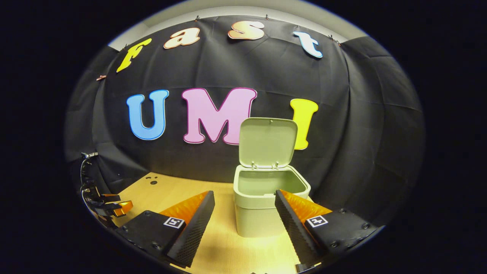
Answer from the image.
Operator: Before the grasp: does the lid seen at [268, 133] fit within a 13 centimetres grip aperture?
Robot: nope
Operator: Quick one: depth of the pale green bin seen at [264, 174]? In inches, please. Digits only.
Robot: 17.4
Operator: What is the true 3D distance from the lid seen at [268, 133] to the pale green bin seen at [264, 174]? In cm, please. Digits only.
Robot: 18.1
